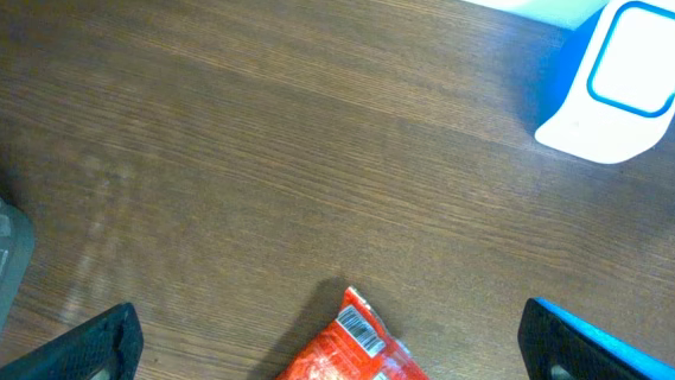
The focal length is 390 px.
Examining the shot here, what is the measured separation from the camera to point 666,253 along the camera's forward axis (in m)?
0.38

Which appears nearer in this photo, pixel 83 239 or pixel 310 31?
pixel 83 239

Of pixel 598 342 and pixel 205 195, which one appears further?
pixel 205 195

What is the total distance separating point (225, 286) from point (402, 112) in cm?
23.8

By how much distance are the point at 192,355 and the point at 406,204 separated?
235mm

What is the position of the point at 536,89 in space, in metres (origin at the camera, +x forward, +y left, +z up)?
(0.402, -0.209, 0.105)

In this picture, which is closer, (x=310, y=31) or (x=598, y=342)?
(x=598, y=342)

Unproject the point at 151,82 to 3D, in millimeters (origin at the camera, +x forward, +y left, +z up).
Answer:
(379, 186, 107)

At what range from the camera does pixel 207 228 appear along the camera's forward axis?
355mm

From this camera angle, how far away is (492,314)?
1.168 ft

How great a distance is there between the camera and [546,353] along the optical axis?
81 mm

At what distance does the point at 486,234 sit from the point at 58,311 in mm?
395

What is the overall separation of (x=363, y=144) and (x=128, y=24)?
0.890 feet

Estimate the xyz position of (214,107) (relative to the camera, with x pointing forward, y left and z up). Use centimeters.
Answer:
(37.8, 12.2, 8.1)

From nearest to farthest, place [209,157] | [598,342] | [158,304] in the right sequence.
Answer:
[598,342], [158,304], [209,157]

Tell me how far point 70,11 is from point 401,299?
17.30 inches

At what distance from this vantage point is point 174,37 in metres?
0.39

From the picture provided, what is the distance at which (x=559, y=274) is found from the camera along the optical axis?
0.37 m

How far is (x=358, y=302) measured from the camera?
1.088ft

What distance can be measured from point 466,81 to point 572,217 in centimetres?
17.2

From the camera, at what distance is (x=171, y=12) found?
39.5 cm

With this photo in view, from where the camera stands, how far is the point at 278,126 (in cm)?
37.8

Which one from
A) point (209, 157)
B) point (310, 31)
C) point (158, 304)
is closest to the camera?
point (158, 304)
